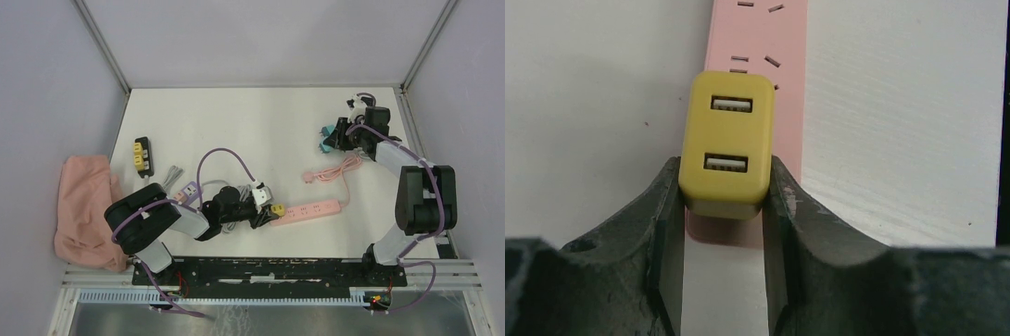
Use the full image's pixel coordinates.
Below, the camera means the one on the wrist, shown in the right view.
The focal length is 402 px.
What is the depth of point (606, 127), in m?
0.188
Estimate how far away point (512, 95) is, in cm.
19.1
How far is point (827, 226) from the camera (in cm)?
8.5
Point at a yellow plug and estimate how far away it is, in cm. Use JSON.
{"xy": [729, 134], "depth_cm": 11.4}
